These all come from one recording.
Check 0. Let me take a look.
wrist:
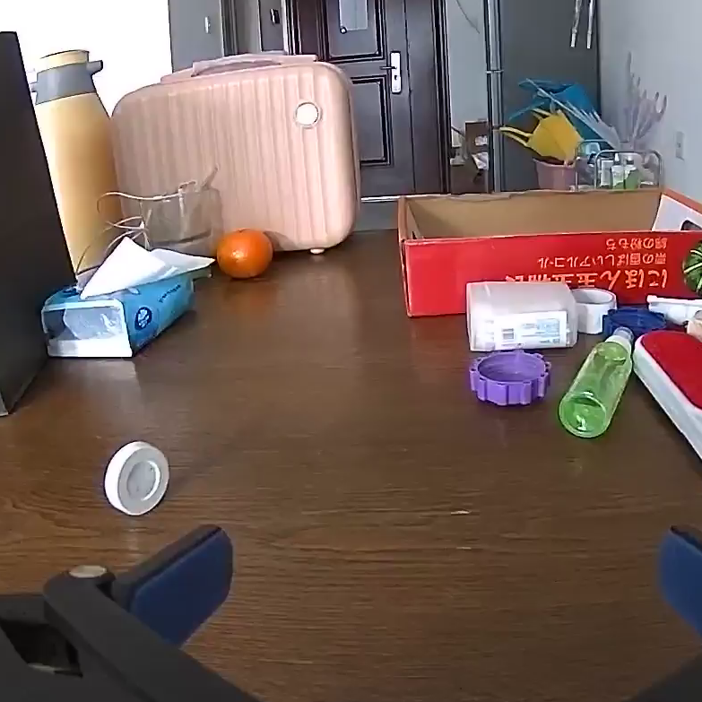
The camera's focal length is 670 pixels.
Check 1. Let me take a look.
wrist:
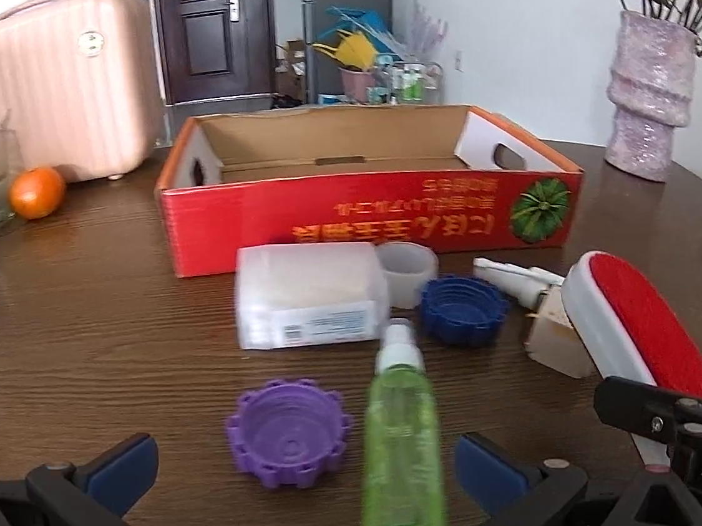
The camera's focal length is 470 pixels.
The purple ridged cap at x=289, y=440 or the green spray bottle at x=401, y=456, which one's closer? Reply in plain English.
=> The green spray bottle, it seems.
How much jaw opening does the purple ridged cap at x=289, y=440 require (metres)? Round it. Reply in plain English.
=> Looks like 0.05 meters.
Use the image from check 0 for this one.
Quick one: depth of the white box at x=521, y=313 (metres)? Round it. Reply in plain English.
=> Approximately 0.51 meters.
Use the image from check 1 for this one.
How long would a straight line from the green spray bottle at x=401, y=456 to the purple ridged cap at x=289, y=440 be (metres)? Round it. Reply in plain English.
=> My estimate is 0.05 meters.
